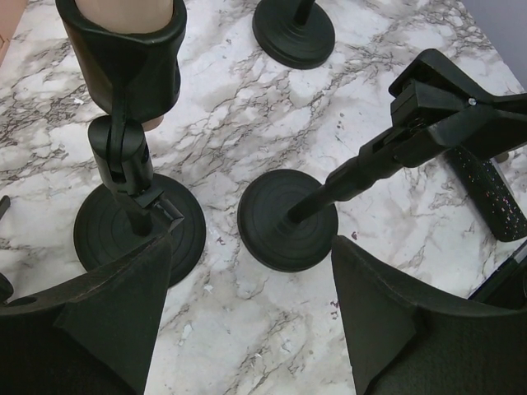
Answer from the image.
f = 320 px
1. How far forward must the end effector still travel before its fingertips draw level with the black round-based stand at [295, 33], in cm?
33.9
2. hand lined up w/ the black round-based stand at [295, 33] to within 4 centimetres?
nope
